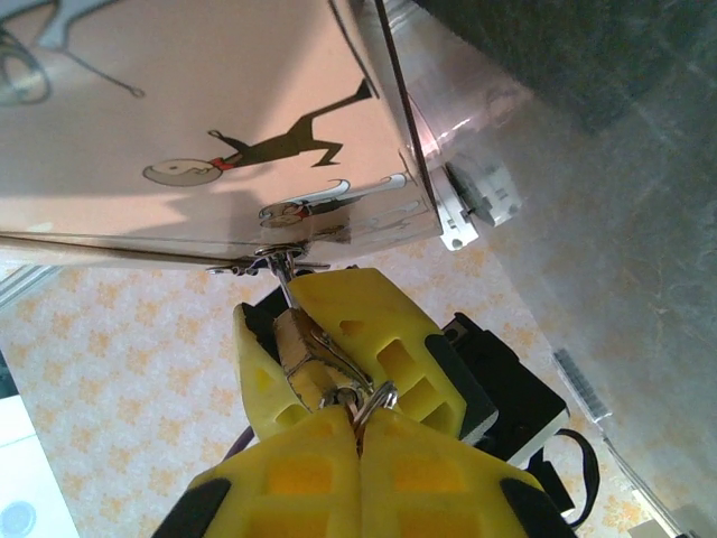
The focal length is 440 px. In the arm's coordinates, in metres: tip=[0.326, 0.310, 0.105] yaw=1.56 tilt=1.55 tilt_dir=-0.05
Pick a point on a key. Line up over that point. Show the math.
Key: pixel (371, 398)
Spot straight below the gripper: right of the image
Error right in the image ~ -0.004 m
Error up in the image ~ -0.003 m
Image right, in the arm's axes = (cos(yaw), sin(yaw)) = (cos(1.56), sin(1.56)) = (0.011, 1.000)
Image up, in the arm's axes = (-sin(yaw), cos(yaw)) = (-1.000, 0.011)
Move = error right * image right + error up * image up = -0.004 * (0.011, 1.000) + (-0.003) * (-1.000, 0.011) = (0.003, -0.004) m
New position = tip + move = (0.326, 0.310) + (0.003, -0.004) = (0.329, 0.306) m
Distance to move = sqrt(0.003**2 + (-0.004)**2) = 0.005 m
Lined up to begin with (within 0.02 m)? 0.005 < 0.02, so yes
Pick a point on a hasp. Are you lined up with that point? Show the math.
Hasp: pixel (275, 265)
Spot straight below the gripper: right of the image
Error right in the image ~ -0.024 m
Error up in the image ~ -0.067 m
Image right, in the arm's axes = (cos(yaw), sin(yaw)) = (cos(1.56), sin(1.56)) = (0.011, 1.000)
Image up, in the arm's axes = (-sin(yaw), cos(yaw)) = (-1.000, 0.011)
Move = error right * image right + error up * image up = -0.024 * (0.011, 1.000) + (-0.067) * (-1.000, 0.011) = (0.067, -0.025) m
New position = tip + move = (0.326, 0.310) + (0.067, -0.025) = (0.393, 0.285) m
Distance to move = sqrt(0.067**2 + (-0.025)**2) = 0.072 m
Lined up (within 0.02 m)? 0.072 >= 0.02, so no
